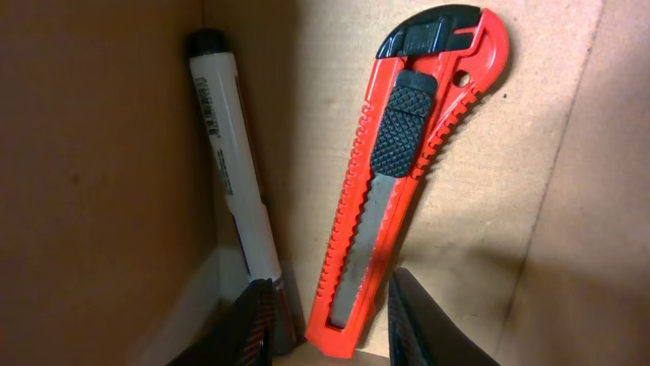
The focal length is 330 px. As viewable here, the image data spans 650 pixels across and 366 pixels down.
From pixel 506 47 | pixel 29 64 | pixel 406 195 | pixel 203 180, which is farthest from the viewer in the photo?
pixel 203 180

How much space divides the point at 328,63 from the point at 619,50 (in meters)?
0.084

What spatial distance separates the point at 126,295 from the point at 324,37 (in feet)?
0.360

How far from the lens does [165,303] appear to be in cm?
12.6

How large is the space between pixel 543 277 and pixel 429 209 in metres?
0.044

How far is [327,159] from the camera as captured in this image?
132 millimetres

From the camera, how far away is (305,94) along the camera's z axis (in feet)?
0.409

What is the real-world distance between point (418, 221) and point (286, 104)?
0.227 feet

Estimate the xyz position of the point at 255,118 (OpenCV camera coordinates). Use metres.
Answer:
(-0.027, -0.025, 0.133)

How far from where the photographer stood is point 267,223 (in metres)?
0.141

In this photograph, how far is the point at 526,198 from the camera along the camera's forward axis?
119 mm

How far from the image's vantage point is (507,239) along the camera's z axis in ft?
0.411

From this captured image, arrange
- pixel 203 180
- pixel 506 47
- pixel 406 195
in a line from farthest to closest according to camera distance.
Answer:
1. pixel 203 180
2. pixel 406 195
3. pixel 506 47

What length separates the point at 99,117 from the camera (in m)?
0.090

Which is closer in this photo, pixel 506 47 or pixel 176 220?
pixel 506 47

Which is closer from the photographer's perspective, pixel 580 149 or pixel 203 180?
pixel 580 149

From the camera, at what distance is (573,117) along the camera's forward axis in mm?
105

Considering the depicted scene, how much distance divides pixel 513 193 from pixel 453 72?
50mm

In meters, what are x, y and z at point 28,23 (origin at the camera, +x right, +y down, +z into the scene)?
(-0.063, -0.034, 0.070)

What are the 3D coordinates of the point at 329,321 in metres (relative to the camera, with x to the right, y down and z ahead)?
(0.003, 0.064, 0.150)

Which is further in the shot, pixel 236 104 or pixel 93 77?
pixel 236 104

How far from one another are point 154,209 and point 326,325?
8.9 cm

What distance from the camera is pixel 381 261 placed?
13.2 cm
